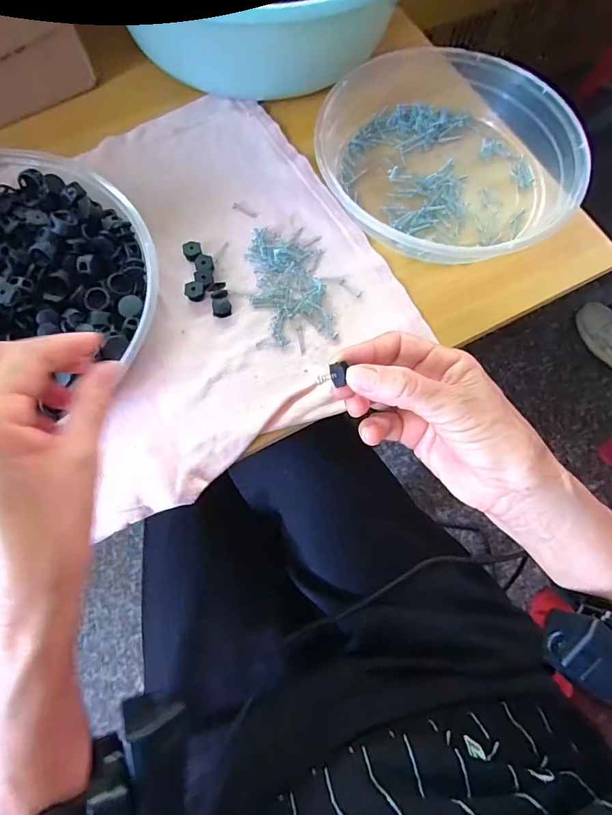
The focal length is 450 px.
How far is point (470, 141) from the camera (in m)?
0.34
